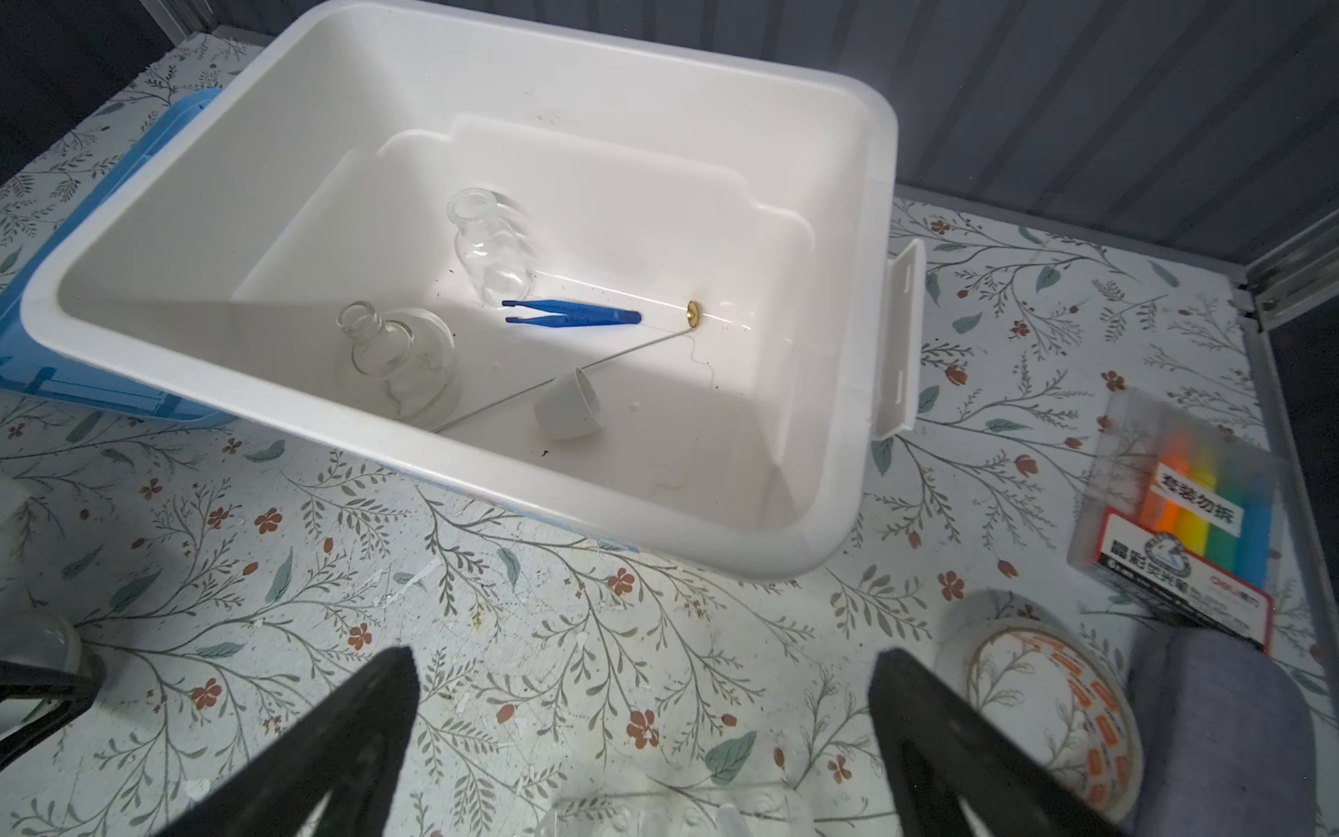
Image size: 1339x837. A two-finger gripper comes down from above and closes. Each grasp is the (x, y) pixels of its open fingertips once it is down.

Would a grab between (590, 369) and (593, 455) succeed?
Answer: Yes

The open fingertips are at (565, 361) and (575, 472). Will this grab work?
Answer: Yes

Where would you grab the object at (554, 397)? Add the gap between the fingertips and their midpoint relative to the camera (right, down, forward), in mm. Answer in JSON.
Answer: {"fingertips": [[526, 430], [612, 399]], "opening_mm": 64, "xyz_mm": [-53, 5, 335]}

